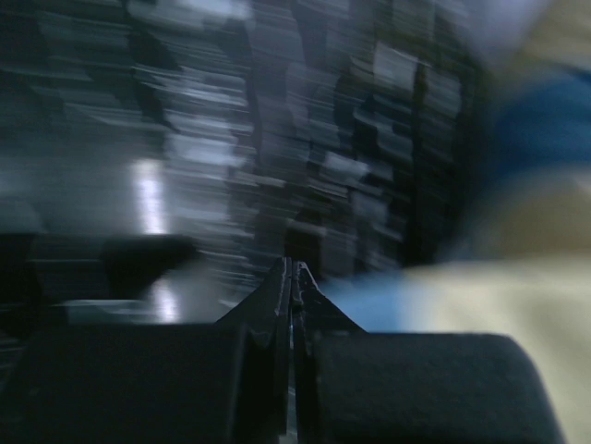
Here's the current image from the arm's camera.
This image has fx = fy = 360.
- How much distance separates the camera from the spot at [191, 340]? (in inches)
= 1.4
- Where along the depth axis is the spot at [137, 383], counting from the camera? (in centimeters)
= 3.3
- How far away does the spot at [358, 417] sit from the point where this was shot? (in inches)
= 1.2
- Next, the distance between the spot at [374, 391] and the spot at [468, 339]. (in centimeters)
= 1.1
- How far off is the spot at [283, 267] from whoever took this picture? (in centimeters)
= 12.7
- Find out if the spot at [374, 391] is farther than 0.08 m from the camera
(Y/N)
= N.
